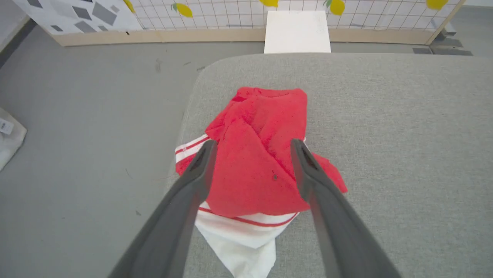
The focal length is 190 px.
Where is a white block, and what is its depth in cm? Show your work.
Pixel: (297, 31)
Edges: (265, 32), (328, 31)
Size in the image = √((328 − 265)² + (32 − 31)²) = 63 px
Real size ≈ 21.3 cm
Distance = focal length × real size ÷ size in the image = 190 × 21.3 ÷ 63 = 64.2 cm
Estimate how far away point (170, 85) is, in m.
0.809
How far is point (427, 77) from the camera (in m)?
0.275
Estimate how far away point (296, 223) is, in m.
0.206
